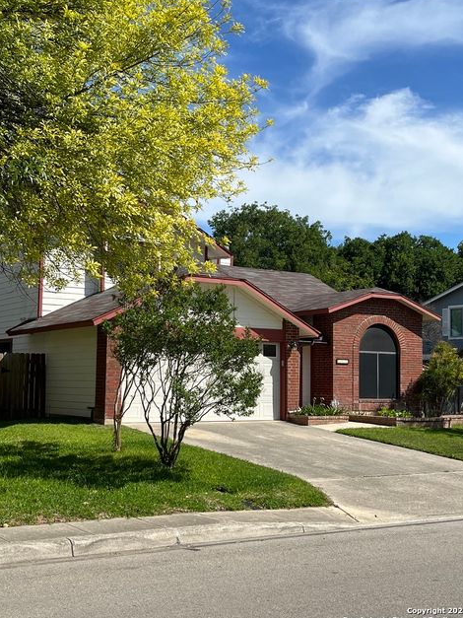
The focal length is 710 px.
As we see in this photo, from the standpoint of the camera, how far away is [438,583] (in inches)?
251

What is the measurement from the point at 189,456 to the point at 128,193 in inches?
220

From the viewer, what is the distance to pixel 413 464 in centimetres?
1419

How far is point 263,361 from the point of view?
66.6ft

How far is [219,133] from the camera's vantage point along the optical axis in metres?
11.0

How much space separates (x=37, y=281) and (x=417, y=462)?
8293 millimetres

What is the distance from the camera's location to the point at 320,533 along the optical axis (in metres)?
8.97

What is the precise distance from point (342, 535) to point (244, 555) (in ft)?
5.81

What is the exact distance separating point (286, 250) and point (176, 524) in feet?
175

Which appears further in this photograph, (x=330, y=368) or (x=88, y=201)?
(x=330, y=368)

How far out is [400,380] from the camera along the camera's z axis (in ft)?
74.1

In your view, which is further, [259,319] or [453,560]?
[259,319]

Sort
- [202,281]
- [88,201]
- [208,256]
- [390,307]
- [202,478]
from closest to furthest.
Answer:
[88,201] → [202,478] → [202,281] → [390,307] → [208,256]

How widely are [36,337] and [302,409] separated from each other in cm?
829

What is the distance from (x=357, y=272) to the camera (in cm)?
6299

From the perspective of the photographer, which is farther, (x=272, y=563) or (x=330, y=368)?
(x=330, y=368)

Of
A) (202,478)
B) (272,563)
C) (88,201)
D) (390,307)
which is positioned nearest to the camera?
(272,563)

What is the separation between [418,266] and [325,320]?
1803 inches

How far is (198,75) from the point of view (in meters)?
11.0

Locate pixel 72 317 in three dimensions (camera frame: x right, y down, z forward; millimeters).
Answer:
(-4263, 238, 18975)

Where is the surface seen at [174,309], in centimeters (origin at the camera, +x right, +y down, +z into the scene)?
(-85, 0, 1065)

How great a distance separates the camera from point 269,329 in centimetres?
2022

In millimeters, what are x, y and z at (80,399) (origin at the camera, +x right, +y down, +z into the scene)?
(-4048, 2426, 18957)
